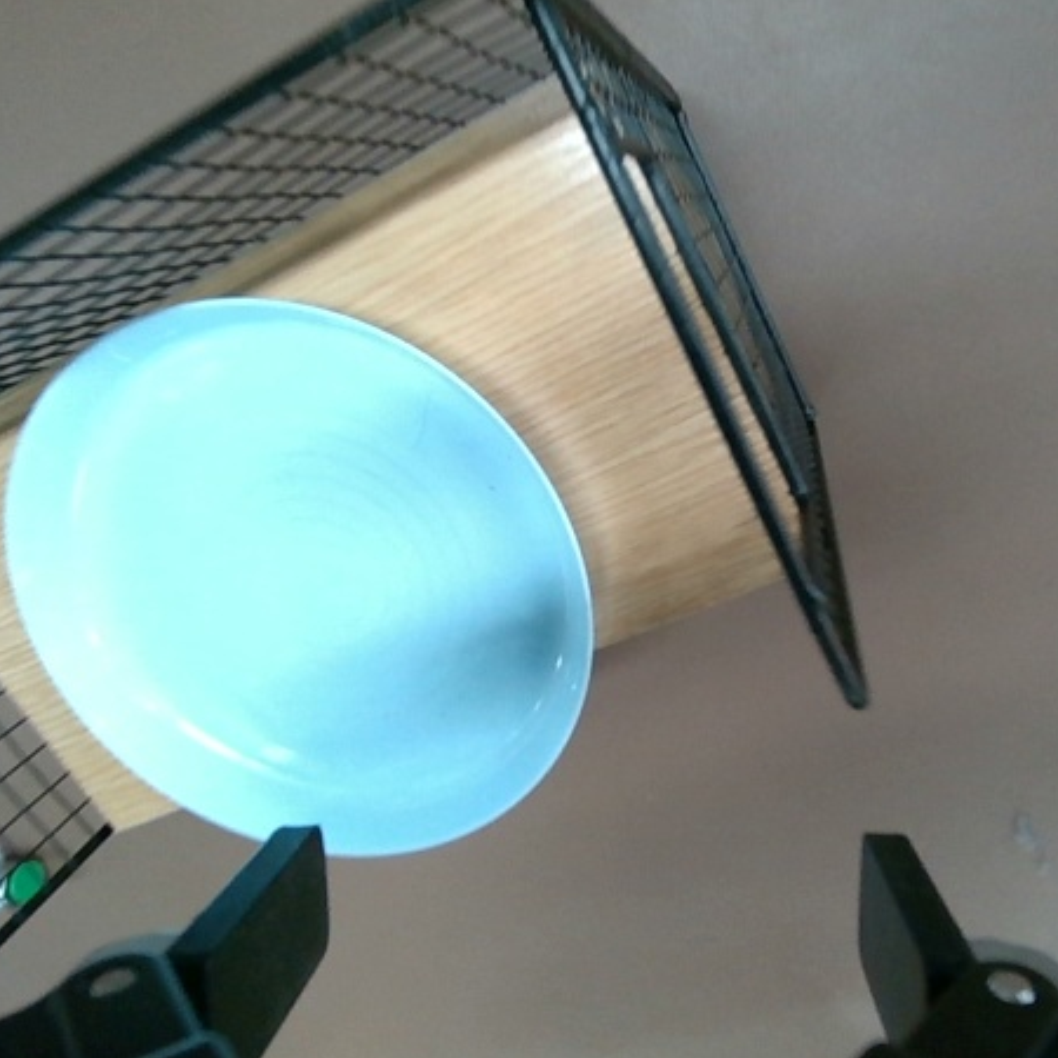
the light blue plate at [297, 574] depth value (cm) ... 29
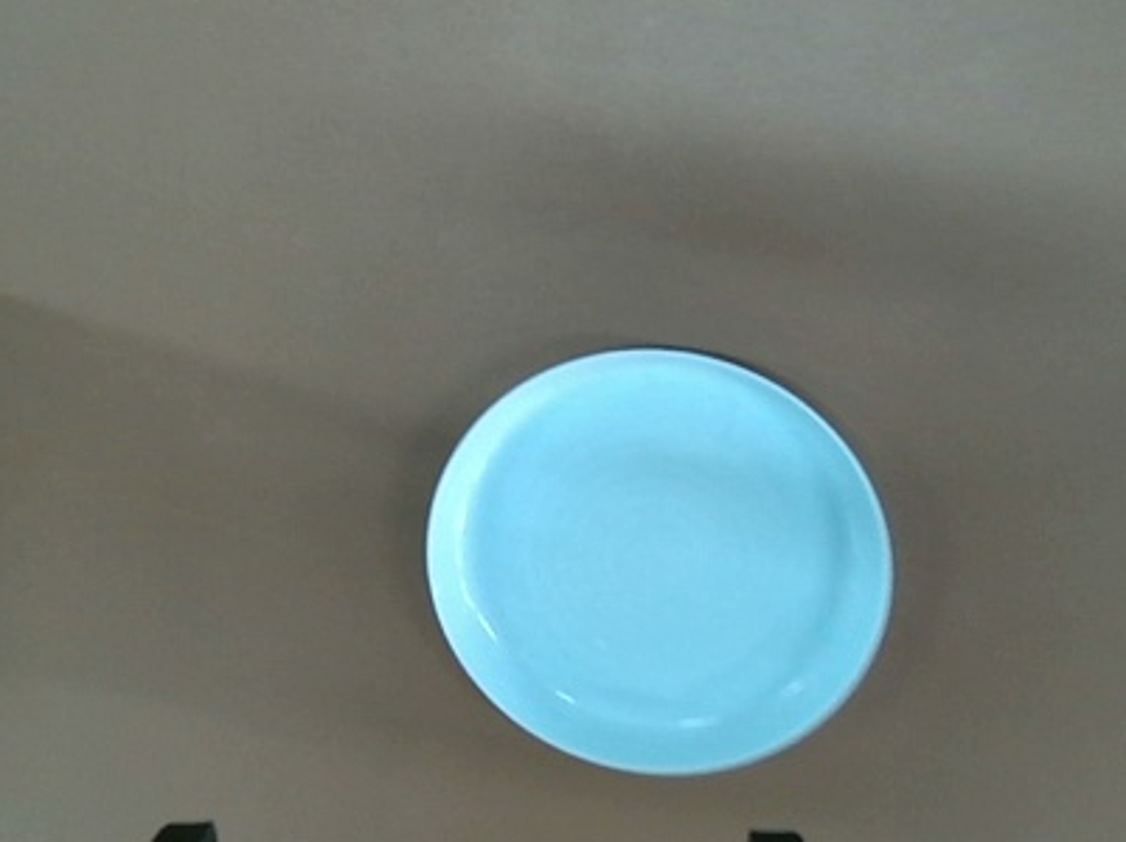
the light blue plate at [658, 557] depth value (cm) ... 45
